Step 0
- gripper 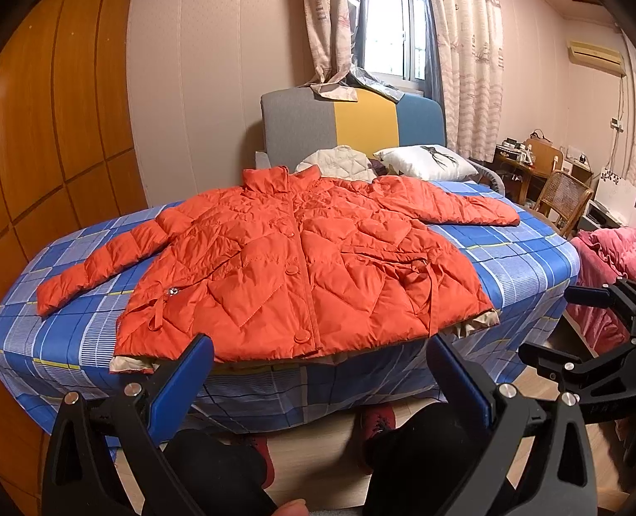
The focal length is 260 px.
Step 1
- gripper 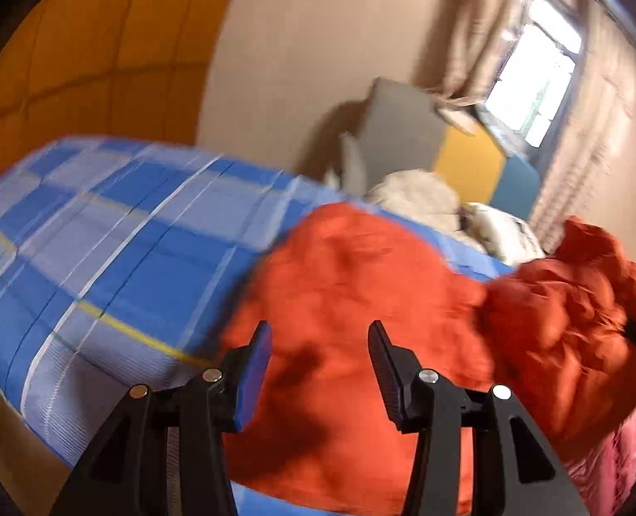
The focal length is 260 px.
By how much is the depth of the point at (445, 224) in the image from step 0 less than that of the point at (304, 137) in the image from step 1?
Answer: 84.6 centimetres.
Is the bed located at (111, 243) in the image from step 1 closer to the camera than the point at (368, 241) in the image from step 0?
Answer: Yes.
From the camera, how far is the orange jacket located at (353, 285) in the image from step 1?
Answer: 19.7 centimetres.
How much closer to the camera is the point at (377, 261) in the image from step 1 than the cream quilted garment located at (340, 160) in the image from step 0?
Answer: 99.4 centimetres.
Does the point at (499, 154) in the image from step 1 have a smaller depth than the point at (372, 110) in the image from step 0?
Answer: Yes.
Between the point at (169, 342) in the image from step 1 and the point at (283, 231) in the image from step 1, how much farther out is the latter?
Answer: 16.9 centimetres.
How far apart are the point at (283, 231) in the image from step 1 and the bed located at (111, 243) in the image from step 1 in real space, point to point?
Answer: 24.4 centimetres.
